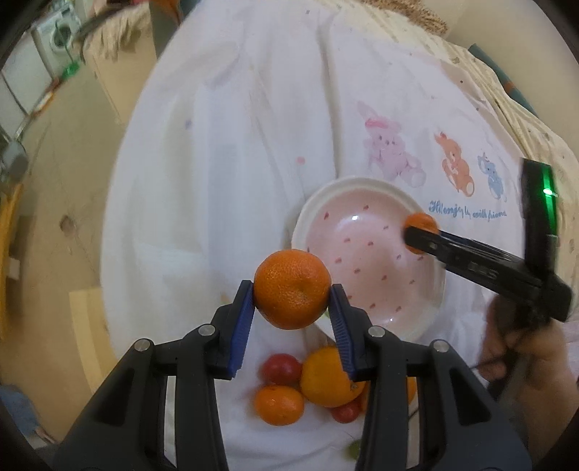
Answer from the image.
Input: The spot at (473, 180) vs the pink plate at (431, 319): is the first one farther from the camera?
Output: yep
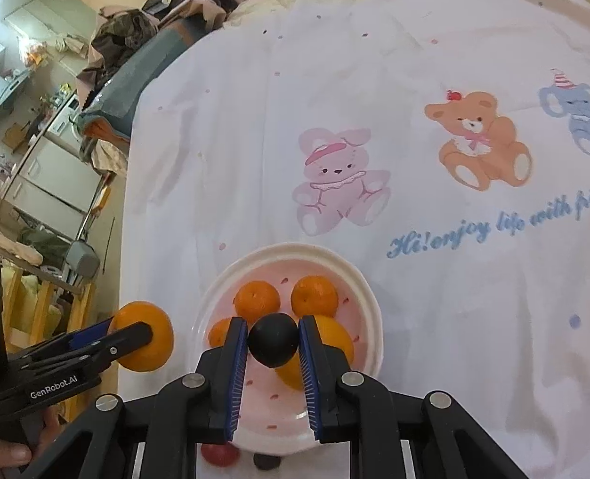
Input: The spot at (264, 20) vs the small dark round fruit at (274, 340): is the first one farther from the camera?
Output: yep
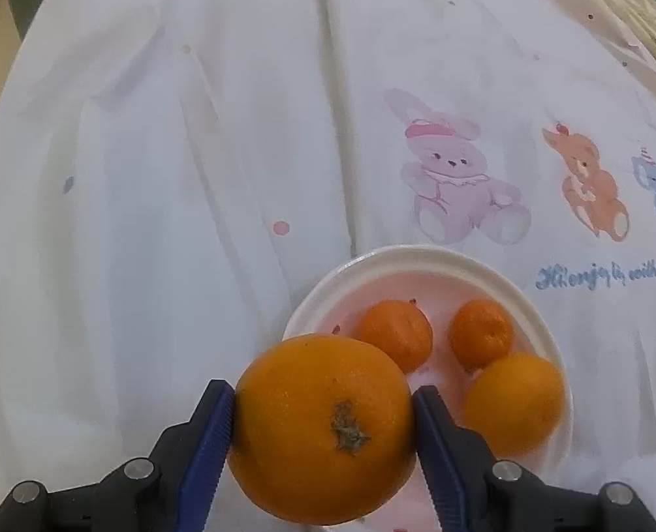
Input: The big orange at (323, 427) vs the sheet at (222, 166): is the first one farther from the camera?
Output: nope
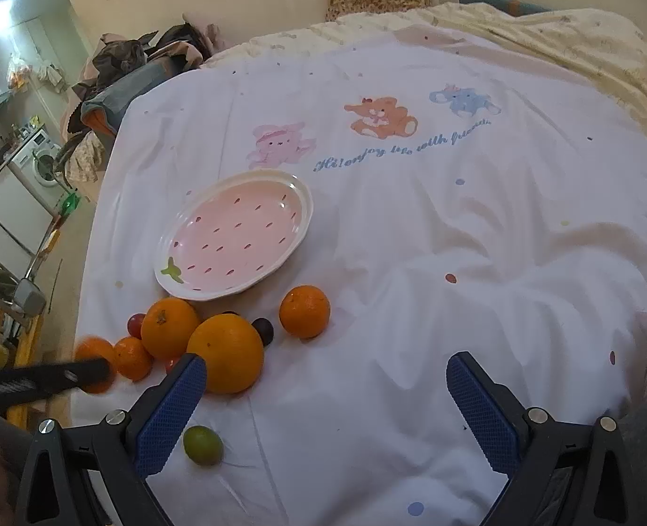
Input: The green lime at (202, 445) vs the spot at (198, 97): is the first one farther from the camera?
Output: nope
